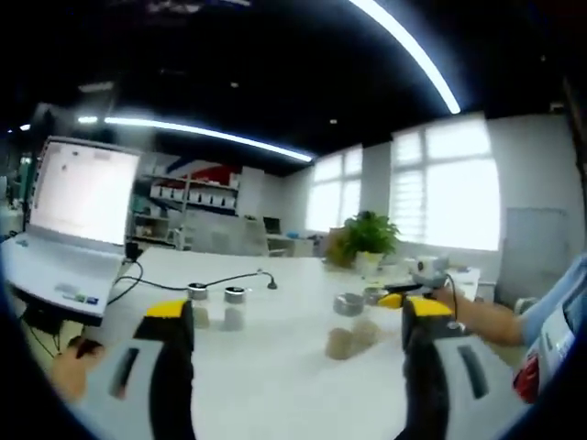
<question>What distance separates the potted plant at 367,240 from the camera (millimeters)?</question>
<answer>Roughly 1063mm.</answer>
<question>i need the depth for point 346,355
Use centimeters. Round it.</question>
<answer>Approximately 28cm.</answer>
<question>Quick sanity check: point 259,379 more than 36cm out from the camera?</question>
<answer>No.</answer>
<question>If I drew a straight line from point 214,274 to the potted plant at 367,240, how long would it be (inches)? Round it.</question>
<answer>Just about 33in.</answer>
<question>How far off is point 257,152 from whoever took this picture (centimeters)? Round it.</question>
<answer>Around 517cm.</answer>
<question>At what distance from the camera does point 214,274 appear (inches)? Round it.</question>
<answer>About 28in.</answer>
